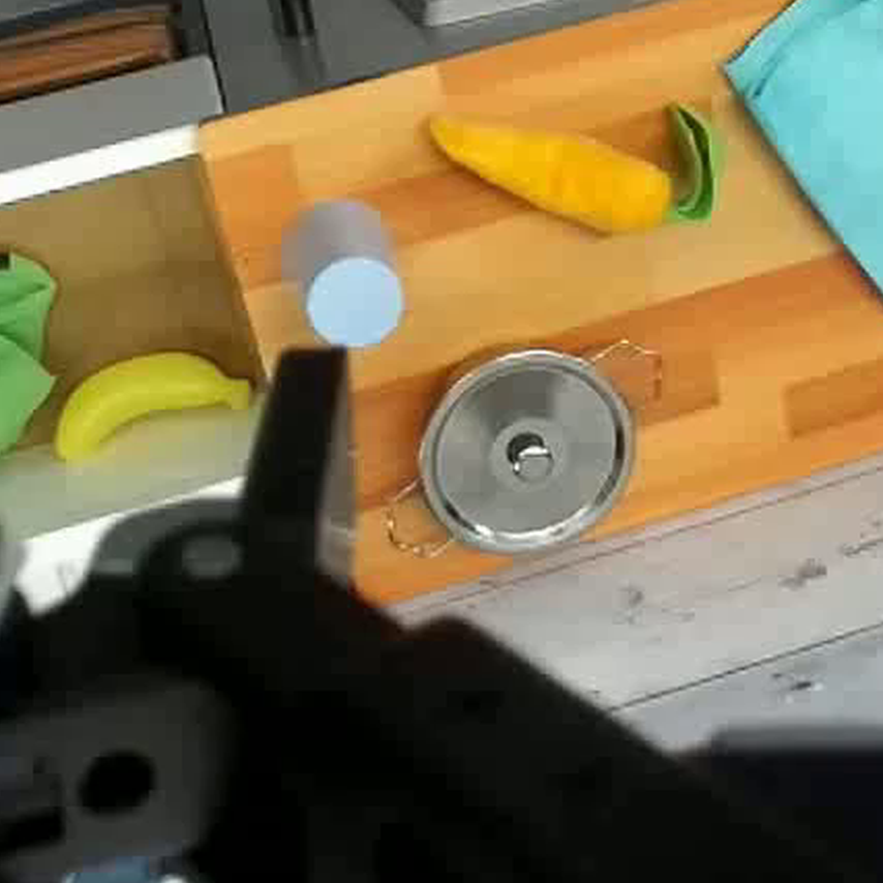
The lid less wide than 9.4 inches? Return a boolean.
true
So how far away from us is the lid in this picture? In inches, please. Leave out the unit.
28
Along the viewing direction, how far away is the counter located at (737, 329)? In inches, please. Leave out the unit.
28
